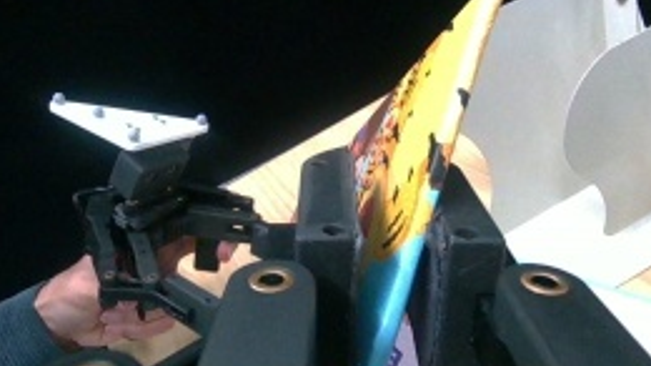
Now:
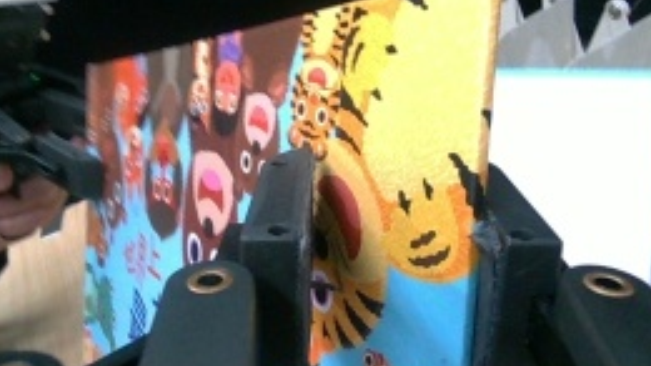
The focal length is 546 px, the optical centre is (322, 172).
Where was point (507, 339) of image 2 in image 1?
on the gripper
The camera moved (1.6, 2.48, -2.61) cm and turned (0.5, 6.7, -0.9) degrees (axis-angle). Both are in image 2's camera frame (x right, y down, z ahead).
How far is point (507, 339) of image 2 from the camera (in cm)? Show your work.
Same point in image 1: it moves with the camera, so can't triangulate
Depth ~ 7.6 cm
